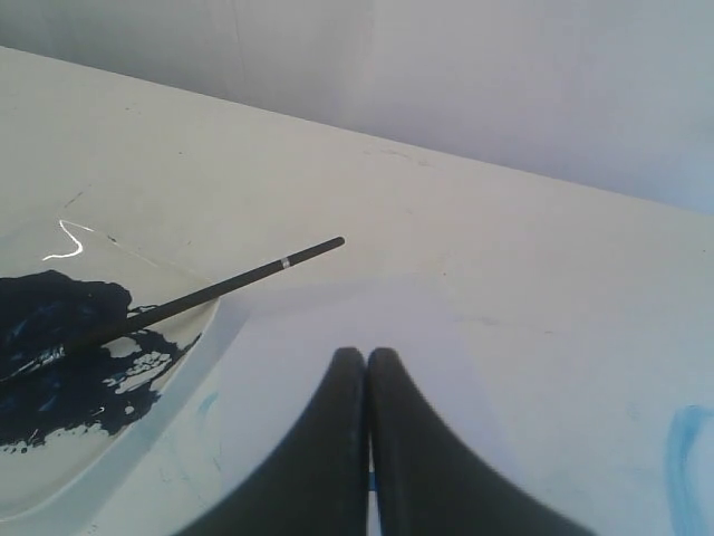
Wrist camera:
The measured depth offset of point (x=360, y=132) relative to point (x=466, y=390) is thirty-six centimetres.
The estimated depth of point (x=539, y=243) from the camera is sixty-two centimetres.
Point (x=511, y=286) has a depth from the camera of fifty-six centimetres.
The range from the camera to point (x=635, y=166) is seventy-three centimetres.
